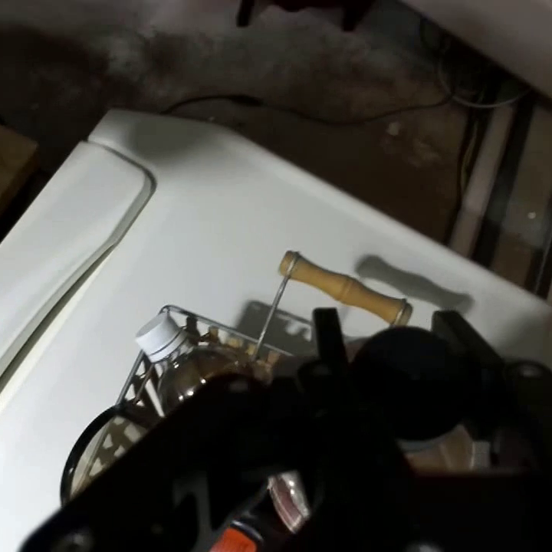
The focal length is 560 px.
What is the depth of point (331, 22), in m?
1.755
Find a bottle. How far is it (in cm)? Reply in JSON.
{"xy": [191, 359], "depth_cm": 38.3}
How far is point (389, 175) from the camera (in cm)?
162.0
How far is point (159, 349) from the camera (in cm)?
37.9
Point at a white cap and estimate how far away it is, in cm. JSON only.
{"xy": [160, 336], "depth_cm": 37.8}
